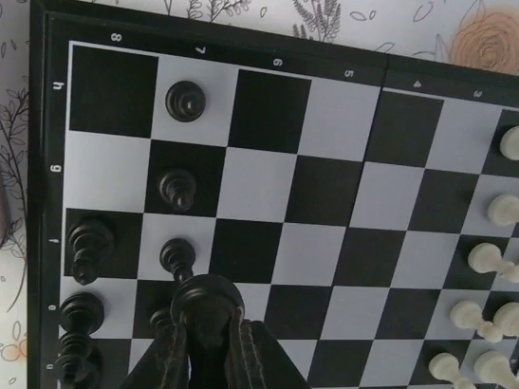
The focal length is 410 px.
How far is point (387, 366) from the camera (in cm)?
22.6
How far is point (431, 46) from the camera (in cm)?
18.9
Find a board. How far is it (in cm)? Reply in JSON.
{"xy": [346, 163], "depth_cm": 18.2}
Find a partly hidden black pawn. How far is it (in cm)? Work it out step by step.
Position in the image: (184, 101)
Edges: (165, 101), (205, 101)
Span in pixels = 205 - 165 = 40 px
True span ~ 1.5 cm
Depth = focal length * true span / span in pixels = 410 * 1.5 / 40 = 15.4 cm
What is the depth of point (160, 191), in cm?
16.6
